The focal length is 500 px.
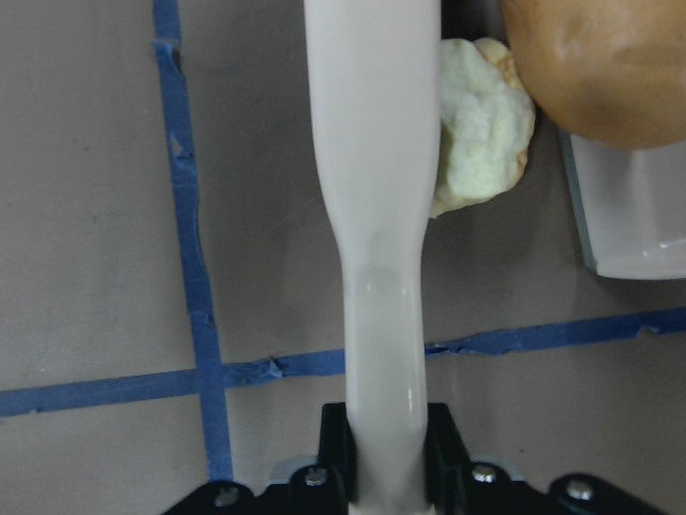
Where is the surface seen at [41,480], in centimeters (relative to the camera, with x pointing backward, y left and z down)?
(-19.7, 12.3, 8.9)

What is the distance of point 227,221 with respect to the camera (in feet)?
0.648

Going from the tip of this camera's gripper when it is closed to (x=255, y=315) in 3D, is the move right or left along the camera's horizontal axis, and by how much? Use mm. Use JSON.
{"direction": "left", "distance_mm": 49}

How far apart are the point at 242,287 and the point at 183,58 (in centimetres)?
9.3

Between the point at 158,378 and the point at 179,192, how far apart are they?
0.074 meters

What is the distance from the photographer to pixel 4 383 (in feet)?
0.644

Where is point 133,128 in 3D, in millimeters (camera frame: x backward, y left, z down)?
(-196, 85, -51)

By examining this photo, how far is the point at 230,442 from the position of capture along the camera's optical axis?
19.9 cm

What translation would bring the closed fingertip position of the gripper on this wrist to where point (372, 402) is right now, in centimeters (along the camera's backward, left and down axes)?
(2.4, 0.5, -1.8)

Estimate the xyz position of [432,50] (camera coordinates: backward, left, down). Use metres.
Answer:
(-0.138, -0.024, -0.057)

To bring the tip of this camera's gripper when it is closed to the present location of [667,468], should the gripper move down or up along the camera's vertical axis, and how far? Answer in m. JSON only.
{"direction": "down", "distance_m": 0.029}

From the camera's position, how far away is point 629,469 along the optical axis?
0.204m

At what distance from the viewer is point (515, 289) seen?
201 mm

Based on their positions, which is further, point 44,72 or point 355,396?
point 44,72

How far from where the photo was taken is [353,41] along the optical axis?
0.136 m

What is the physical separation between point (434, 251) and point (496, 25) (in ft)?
0.307

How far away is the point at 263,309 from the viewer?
0.199 m

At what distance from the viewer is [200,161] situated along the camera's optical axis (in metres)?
0.197

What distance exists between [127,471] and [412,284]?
0.474 feet

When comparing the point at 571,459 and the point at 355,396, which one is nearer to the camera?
the point at 355,396

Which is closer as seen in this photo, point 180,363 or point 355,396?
point 355,396

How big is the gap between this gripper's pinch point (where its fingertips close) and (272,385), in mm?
57

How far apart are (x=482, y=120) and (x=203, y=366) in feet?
0.459

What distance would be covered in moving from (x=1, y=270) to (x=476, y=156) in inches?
7.35

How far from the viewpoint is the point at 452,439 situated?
133 millimetres
